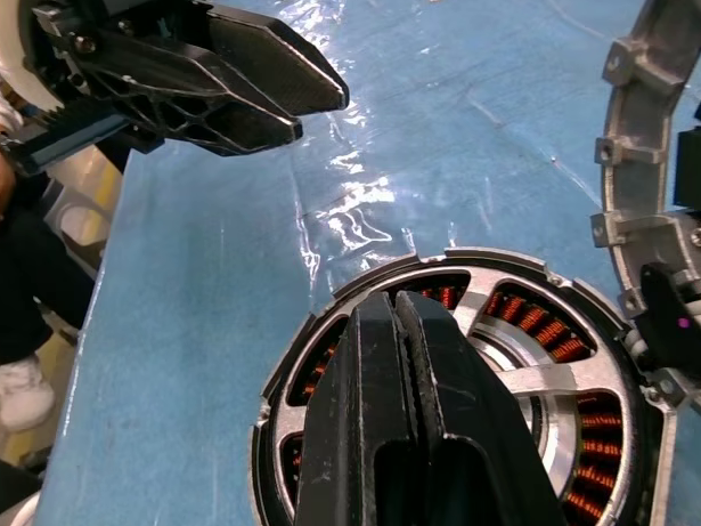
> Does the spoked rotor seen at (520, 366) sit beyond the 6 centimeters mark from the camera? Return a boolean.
True
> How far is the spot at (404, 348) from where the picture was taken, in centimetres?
7.7 centimeters or so.
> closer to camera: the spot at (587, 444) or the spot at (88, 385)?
the spot at (587, 444)
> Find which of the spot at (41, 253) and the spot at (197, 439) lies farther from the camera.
The spot at (41, 253) is further.
